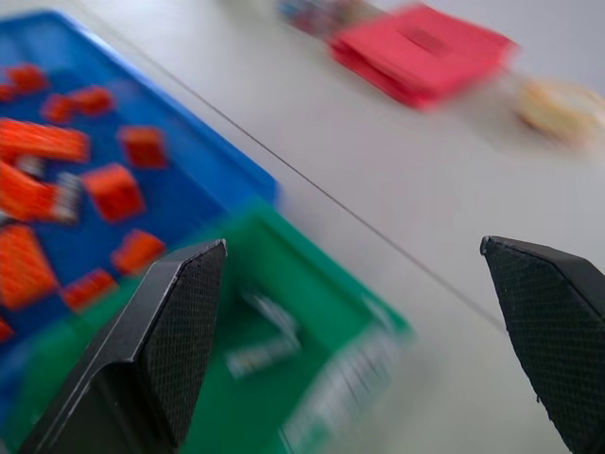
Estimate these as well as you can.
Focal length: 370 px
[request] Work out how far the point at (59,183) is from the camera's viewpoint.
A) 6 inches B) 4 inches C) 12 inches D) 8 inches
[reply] C
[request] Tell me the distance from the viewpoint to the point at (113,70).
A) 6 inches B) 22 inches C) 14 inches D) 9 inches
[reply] C
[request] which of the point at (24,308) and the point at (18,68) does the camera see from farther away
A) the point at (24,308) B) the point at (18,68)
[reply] B
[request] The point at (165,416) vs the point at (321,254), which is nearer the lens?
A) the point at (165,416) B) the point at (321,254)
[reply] A
